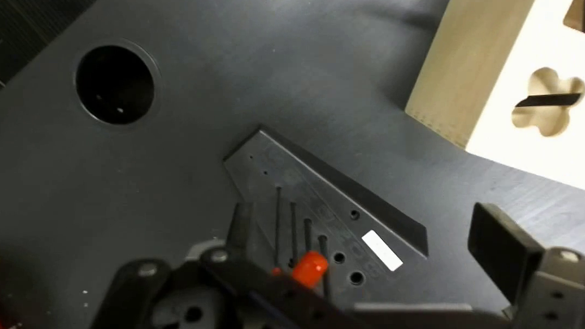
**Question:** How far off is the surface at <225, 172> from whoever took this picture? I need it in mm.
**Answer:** 390

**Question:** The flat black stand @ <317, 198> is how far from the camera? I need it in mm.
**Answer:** 367

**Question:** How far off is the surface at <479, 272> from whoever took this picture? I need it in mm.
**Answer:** 427

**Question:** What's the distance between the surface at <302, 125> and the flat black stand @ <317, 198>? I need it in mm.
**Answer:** 70

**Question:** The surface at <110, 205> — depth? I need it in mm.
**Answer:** 402

